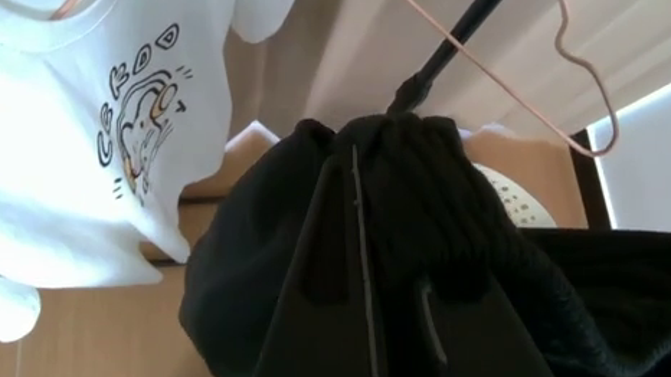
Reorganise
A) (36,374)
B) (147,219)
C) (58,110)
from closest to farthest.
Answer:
(58,110) → (147,219) → (36,374)

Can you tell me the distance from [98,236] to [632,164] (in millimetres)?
1435

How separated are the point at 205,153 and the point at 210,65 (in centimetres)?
25.0

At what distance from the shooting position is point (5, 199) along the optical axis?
346 mm

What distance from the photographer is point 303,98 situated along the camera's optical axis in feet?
3.67

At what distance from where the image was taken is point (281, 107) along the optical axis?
1183 mm

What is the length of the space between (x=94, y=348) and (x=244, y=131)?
2.175 ft

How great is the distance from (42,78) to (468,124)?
125.6cm

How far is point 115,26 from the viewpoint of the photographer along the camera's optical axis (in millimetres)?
395

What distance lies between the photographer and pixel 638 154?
136.0 cm

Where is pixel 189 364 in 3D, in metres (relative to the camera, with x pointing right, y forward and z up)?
(-0.352, 1.151, -0.430)

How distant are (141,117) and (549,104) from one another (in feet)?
3.73

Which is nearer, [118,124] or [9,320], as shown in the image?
[9,320]

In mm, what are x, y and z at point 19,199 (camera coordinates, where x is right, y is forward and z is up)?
(-243, 364, -8)

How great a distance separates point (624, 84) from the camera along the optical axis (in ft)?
4.03

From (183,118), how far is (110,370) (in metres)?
0.75

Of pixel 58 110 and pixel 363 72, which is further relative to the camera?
pixel 363 72

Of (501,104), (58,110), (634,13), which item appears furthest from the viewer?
(501,104)

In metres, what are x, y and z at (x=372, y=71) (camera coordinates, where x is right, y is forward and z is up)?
(0.086, 1.057, 0.264)

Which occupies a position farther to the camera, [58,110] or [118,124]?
[118,124]

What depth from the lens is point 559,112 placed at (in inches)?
54.41

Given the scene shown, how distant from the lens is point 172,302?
1.19 meters

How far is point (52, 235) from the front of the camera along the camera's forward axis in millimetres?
423
